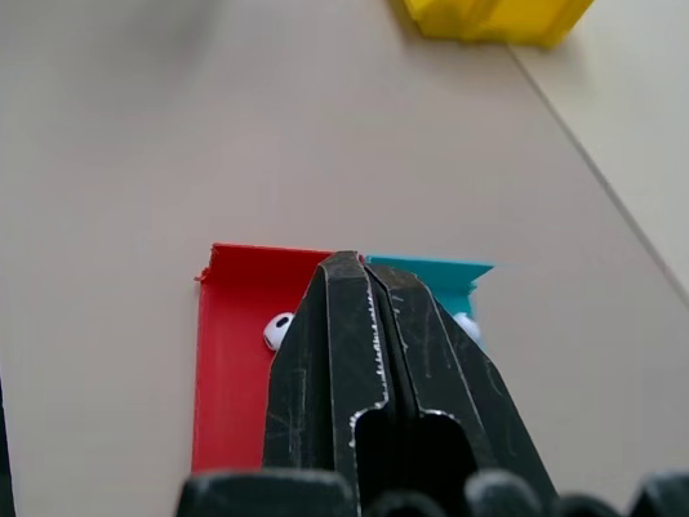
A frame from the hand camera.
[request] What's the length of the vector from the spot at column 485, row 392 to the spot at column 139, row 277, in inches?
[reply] 8.3
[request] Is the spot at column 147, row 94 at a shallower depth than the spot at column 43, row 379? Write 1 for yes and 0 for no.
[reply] 0
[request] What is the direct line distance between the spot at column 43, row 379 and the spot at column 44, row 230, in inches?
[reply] 2.9
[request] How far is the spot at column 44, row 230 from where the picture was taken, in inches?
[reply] 9.4
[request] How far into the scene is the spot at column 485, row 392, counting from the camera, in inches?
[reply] 2.5
